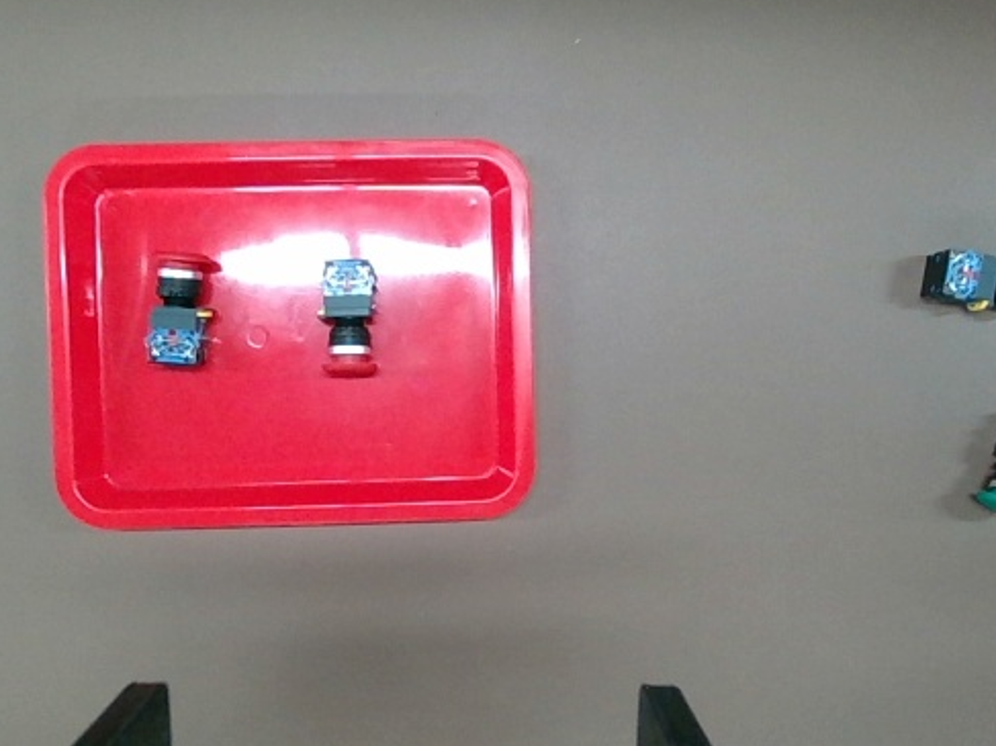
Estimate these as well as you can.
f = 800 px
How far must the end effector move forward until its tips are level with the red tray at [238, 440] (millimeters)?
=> 410
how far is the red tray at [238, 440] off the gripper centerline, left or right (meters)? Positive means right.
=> -0.148
